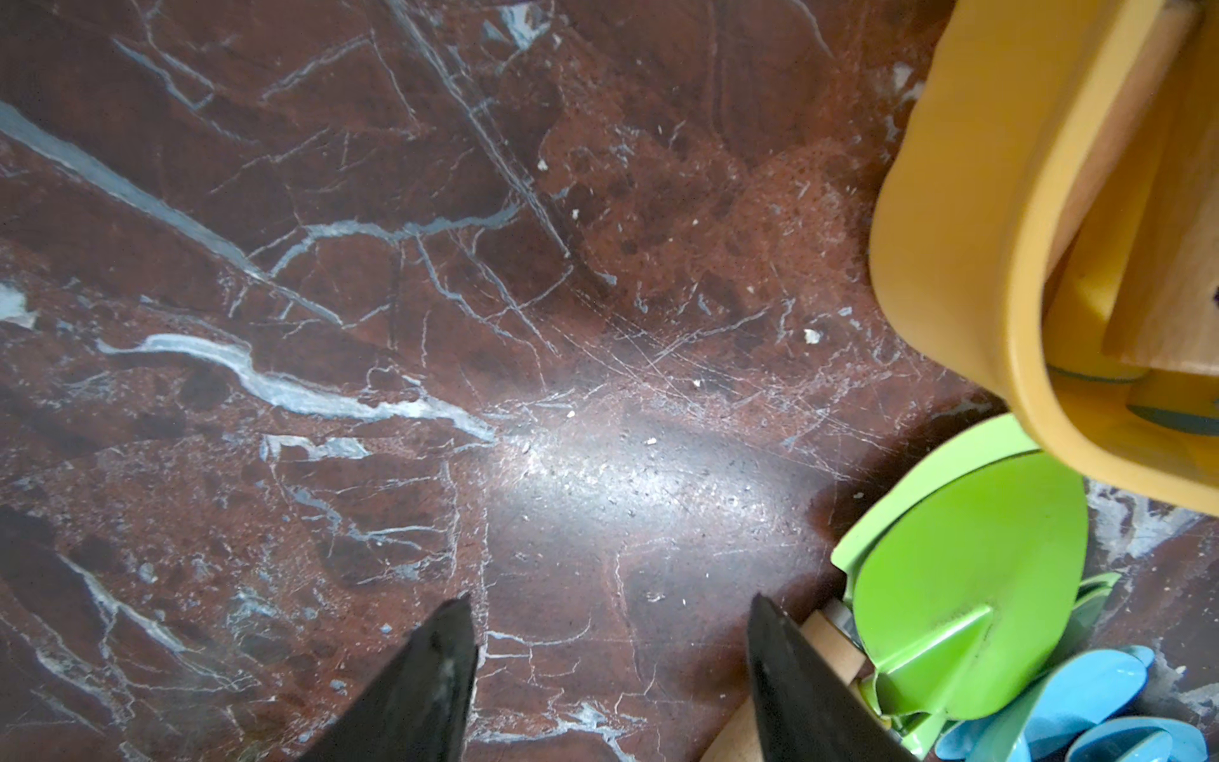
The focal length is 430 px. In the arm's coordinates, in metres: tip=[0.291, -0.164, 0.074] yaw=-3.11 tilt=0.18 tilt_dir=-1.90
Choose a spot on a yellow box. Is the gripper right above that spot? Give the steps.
Yellow box: at (955, 265)
Where the gripper would land: (596, 468)
Offset right in the image ≈ 0.076 m
Offset up in the image ≈ 0.071 m
Image right, in the arm's axes = (cos(yaw), sin(yaw)) = (cos(-3.11), sin(-3.11)) = (-1.000, -0.032)
Image up, in the arm's axes = (-sin(yaw), cos(yaw)) = (0.032, -1.000)
Move = offset right × image right + offset up × image up = 0.076 × (-1.000, -0.032) + 0.071 × (0.032, -1.000) = (-0.074, -0.073) m
New position = tip + move = (0.291, -0.164) + (-0.074, -0.073) = (0.217, -0.237) m
Distance to move = √((-0.074)² + (-0.073)²) = 0.104 m
Lined up (within 0.02 m)? 0.104 ≥ 0.02, so no
